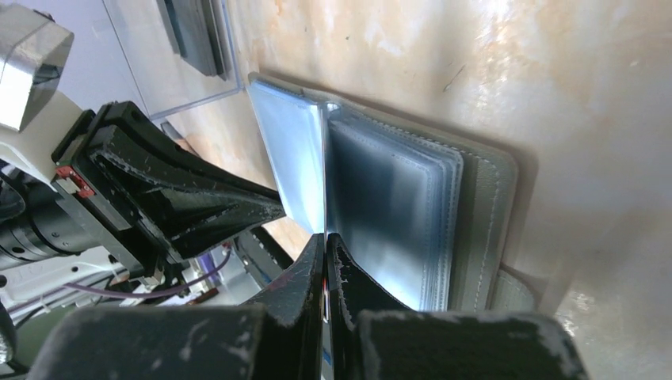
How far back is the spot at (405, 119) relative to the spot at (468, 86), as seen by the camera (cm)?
2.5 cm
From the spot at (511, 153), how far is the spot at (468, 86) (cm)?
2.1 cm
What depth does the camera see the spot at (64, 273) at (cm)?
43.1 cm
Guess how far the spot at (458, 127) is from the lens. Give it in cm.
10.1 cm
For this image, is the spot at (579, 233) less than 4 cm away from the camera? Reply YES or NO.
NO
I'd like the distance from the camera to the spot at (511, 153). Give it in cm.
9.0 cm
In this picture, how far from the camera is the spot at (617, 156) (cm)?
7.0 cm
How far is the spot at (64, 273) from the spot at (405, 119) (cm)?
50.1 cm
